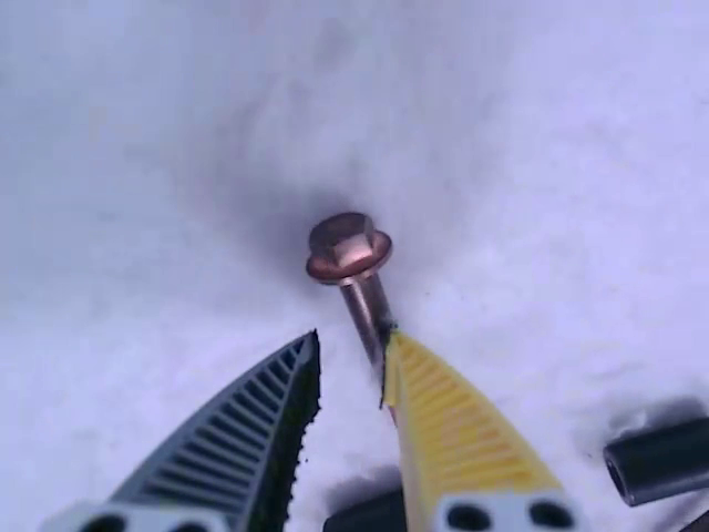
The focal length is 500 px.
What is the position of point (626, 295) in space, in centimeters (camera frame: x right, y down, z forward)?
(7.2, 0.7, 13.4)

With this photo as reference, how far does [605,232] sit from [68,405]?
0.154m

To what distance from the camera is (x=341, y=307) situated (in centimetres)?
13.4

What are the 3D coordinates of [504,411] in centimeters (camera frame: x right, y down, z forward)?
(4.4, 4.2, 14.9)

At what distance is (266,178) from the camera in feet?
0.391

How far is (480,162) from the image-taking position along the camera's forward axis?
0.390 ft

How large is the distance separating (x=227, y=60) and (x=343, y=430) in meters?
0.106

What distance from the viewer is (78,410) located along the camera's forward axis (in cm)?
14.5

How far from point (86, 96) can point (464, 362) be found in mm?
115

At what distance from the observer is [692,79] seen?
11.2 cm

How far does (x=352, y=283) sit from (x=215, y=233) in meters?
0.038

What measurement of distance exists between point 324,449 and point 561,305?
0.268 feet

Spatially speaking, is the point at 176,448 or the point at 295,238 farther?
the point at 295,238

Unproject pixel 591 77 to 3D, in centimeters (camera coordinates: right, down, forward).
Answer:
(5.2, -4.3, 11.2)

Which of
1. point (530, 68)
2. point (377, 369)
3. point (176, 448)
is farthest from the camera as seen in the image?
point (377, 369)

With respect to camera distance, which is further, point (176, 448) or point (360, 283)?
point (360, 283)

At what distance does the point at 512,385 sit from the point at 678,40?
0.095 meters

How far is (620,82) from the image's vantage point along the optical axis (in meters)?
0.112

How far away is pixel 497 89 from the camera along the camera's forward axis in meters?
0.112

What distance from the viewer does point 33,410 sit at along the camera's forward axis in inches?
5.68

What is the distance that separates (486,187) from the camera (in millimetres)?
121

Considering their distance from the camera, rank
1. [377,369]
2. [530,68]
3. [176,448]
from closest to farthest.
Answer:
[176,448] → [530,68] → [377,369]
